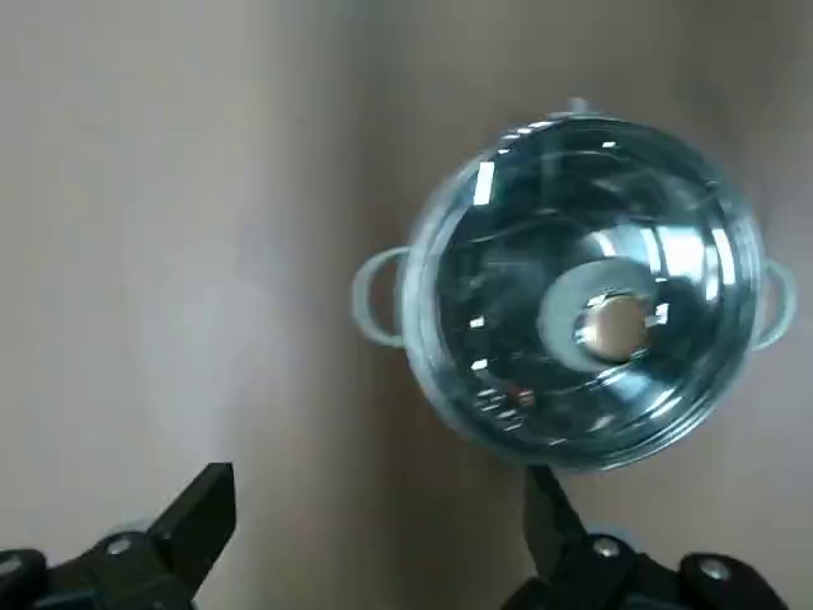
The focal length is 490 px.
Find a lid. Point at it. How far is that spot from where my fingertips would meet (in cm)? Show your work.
Where the fingertips would meet: at (382, 472), depth ≈ 15.6 cm
Lid: at (579, 280), depth ≈ 27.2 cm
Forward = object depth - fingertip depth = 27.2 - 15.6 = 11.6 cm
Right of the fingertips ≈ 10.3 cm
Down from the fingertips ≈ -6.8 cm
Straight-line distance = √(forward² + right² + down²) = √(11.6² + 10.3² + (-6.8)²) = 16.9 cm
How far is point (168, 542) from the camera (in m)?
0.109
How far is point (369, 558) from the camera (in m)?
0.512
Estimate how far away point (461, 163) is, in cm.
44.4
